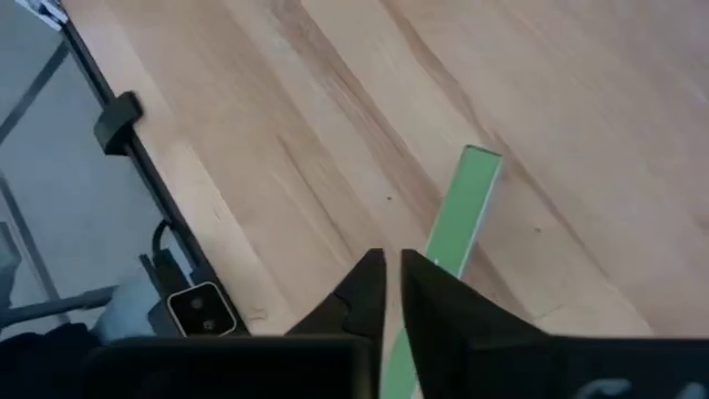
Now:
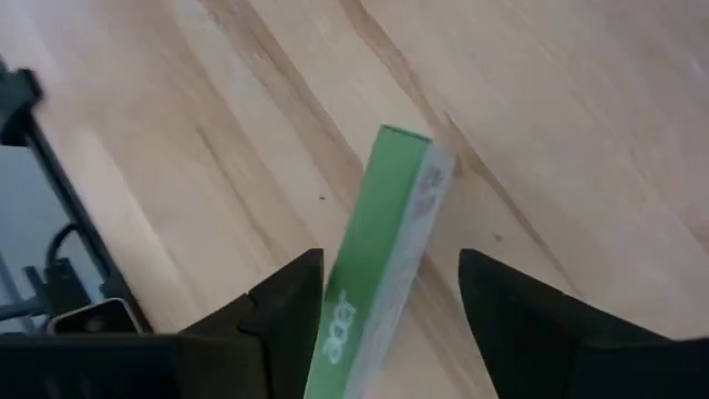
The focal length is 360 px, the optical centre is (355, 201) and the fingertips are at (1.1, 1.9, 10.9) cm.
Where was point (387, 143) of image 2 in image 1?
[470, 159]
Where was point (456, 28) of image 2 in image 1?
[501, 58]
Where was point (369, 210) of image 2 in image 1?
[453, 213]
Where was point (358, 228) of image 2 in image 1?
[442, 229]
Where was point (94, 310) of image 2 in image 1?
[195, 291]
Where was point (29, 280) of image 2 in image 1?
[143, 265]
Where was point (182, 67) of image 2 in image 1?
[267, 90]
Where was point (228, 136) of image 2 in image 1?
[306, 148]
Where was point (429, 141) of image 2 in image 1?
[500, 156]
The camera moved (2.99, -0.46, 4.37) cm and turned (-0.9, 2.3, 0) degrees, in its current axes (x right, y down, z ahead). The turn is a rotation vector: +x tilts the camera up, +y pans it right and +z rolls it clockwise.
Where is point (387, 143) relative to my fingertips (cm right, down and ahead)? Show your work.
In image 1: (470, 159)
Lens distortion: small
Without the rotation = (470, 159) rotated by (0.9, -2.3, 0) degrees = (454, 154)
Parallax in x = 454 − 387 = 67 px
Pixels from centre = 454 − 355 = 99 px
Depth = (focal length × move right − pixels from centre × move ahead) ÷ parallax = (360 × 2.99 − 99 × 4.37) ÷ 67 = (1076.4 − 432.63) ÷ 67 = 643.77 ÷ 67 = 9.6 cm
Right of the camera = (x − centre x) × depth ÷ focal length = (387 − 355) × 9.6 ÷ 360 = 0.9 cm
Down from the camera = (y − centre y) × depth ÷ focal length = (143 − 201) × 9.6 ÷ 360 = -1.5 cm
From the fingertips = (right, down, depth) − fingertips = (0.9, -1.5, 9.6) − (1.1, 1.9, 10.9) = (-0.2, -3.4, -1.3) cm
Between the fingers? no
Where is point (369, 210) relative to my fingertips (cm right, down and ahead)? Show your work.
In image 1: (453, 213)
Lens distortion: small
Without the rotation = (453, 213) rotated by (0.9, -2.3, 0) degrees = (438, 207)
Parallax in x = 438 − 369 = 69 px
Pixels from centre = 438 − 355 = 83 px
Depth = (focal length × move right − pixels from centre × move ahead) ÷ parallax = (360 × 2.99 − 83 × 4.37) ÷ 69 = (1076.4 − 362.71) ÷ 69 = 713.69 ÷ 69 = 10.3 cm
Right of the camera = (x − centre x) × depth ÷ focal length = (369 − 355) × 10.3 ÷ 360 = 0.4 cm
Down from the camera = (y − centre y) × depth ÷ focal length = (210 − 201) × 10.3 ÷ 360 = 0.3 cm
From the fingertips = (right, down, depth) − fingertips = (0.4, 0.3, 10.3) − (1.1, 1.9, 10.9) = (-0.7, -1.6, -0.6) cm
Between the fingers? maybe
